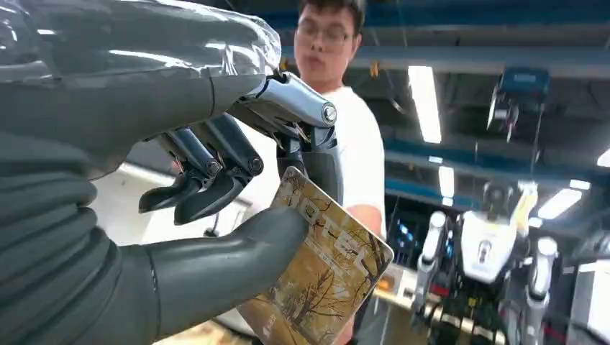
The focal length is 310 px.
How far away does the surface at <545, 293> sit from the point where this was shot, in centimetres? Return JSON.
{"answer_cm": 159.6}
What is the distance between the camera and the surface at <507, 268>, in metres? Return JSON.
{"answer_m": 1.696}
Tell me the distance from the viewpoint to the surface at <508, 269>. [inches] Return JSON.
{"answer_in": 66.7}
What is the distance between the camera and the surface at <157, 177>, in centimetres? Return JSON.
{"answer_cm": 55.4}
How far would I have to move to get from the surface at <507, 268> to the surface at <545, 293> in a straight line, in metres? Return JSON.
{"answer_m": 0.194}
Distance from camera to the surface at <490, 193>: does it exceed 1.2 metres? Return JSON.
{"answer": true}
